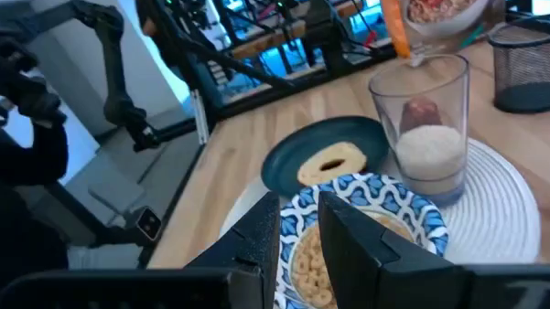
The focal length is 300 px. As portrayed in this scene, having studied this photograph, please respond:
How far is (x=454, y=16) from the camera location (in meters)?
0.59

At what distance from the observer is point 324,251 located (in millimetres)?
100

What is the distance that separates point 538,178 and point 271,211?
0.35 metres

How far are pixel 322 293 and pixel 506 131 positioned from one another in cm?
31.5

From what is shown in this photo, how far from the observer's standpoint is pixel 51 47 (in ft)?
12.98

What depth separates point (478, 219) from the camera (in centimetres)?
28.9

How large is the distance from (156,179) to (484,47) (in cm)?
74.8

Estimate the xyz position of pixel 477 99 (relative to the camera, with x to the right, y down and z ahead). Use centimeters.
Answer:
(31.4, -8.6, 45.5)

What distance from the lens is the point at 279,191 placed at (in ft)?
1.40

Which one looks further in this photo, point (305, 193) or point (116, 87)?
point (116, 87)

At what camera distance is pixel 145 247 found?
1.498ft

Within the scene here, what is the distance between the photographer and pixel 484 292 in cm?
3.6

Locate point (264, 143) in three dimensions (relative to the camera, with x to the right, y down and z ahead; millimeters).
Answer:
(-22, -22, 618)

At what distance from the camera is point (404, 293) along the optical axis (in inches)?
2.08

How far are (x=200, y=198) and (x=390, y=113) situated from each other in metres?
0.37

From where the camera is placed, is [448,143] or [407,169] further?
[407,169]

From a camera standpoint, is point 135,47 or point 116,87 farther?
point 135,47

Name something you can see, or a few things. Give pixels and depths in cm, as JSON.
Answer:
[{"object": "bowl", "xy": [313, 270], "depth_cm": 29.9}]
